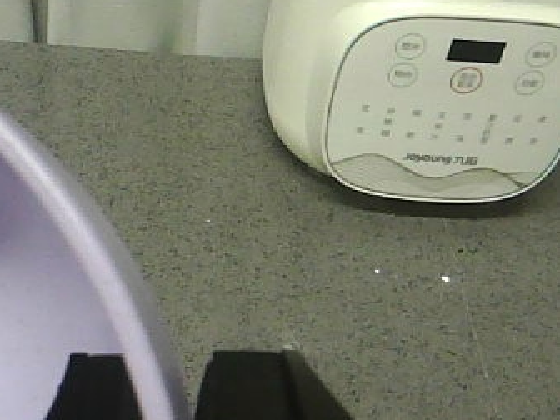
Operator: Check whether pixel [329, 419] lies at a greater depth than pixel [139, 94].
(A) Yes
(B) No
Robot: (B) No
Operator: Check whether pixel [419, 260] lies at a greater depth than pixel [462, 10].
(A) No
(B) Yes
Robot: (B) Yes
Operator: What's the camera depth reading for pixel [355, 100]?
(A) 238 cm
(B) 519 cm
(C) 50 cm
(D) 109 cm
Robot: (C) 50 cm
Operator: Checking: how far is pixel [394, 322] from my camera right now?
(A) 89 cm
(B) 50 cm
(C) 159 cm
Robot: (B) 50 cm
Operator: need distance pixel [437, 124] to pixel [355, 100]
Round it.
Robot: 5 cm
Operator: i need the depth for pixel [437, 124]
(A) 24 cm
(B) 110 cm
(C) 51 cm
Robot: (C) 51 cm
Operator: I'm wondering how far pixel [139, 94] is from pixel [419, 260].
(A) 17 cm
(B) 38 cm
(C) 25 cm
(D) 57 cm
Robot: (C) 25 cm
